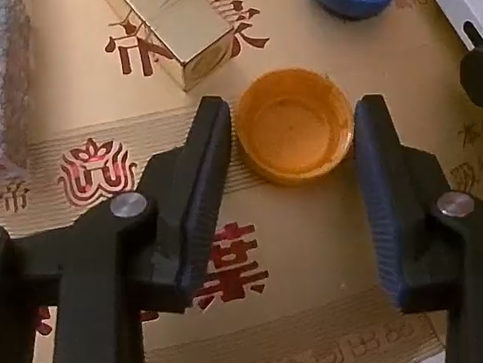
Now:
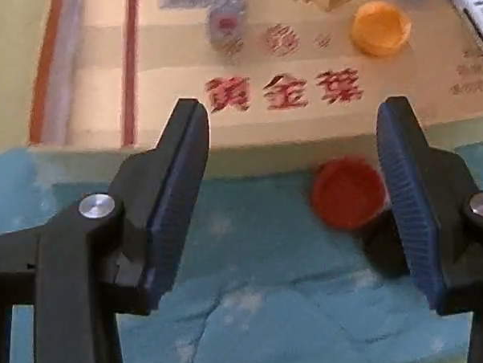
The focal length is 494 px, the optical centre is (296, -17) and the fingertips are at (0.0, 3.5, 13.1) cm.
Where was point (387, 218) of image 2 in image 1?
out of view
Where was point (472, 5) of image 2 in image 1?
out of view
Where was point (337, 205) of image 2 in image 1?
out of view
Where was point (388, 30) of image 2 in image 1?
[308, 117]
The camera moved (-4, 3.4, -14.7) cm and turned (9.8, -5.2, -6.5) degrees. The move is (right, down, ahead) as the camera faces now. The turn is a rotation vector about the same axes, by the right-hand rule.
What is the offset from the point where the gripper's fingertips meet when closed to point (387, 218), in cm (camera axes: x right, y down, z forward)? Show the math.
Same point in image 1: out of view, so can't triangulate
Depth ≈ 18.0 cm
Right of the camera ≈ 3.6 cm
Down from the camera ≈ 9.4 cm
From the fingertips = (right, down, depth) − fingertips = (3.6, 9.4, 18.0) − (0.0, 3.5, 13.1) = (3.6, 5.9, 4.9) cm
If I closed now, would that point be between the fingertips? no
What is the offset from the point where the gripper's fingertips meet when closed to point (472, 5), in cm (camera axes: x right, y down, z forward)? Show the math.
Same point in image 1: out of view, so can't triangulate
Depth ≈ 28.0 cm
Right of the camera ≈ 10.4 cm
Down from the camera ≈ 1.3 cm
From the fingertips = (right, down, depth) − fingertips = (10.4, 1.3, 28.0) − (0.0, 3.5, 13.1) = (10.4, -2.2, 14.9) cm
If I closed now, would that point be between the fingertips? no
